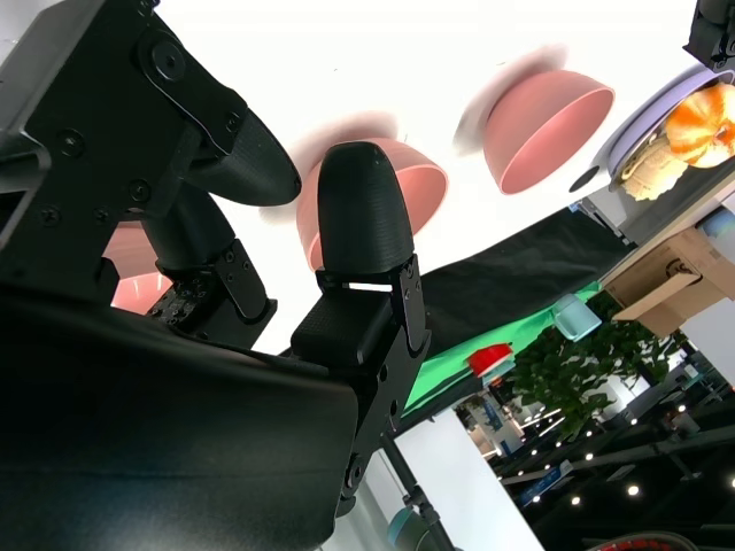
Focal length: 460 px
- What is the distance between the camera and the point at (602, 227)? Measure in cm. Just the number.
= 106.1
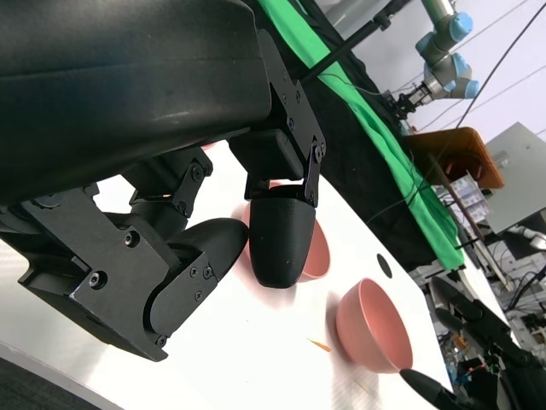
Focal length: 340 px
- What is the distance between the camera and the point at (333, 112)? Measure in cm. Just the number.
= 87.8
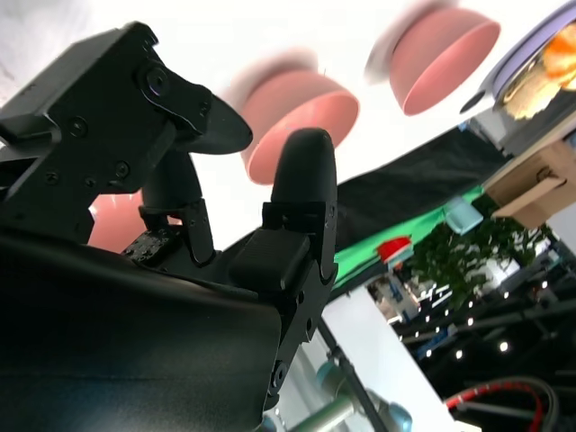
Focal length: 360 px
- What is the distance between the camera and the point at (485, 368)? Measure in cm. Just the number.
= 495.0
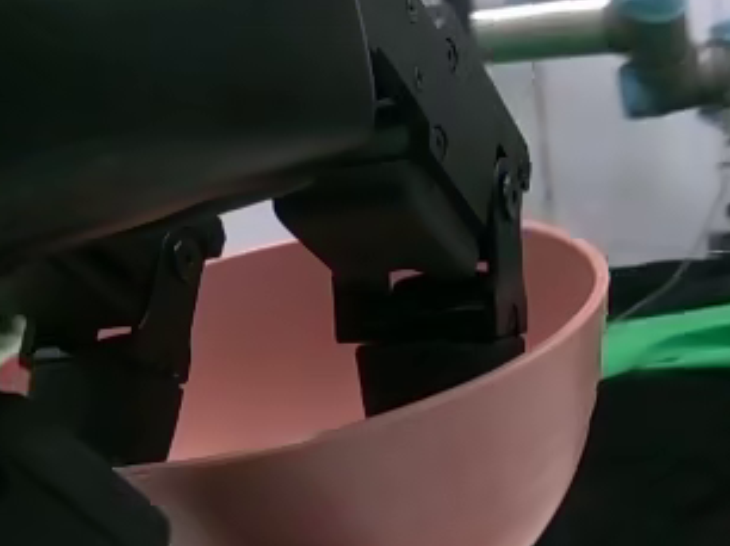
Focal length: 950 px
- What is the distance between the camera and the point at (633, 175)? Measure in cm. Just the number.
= 191.4
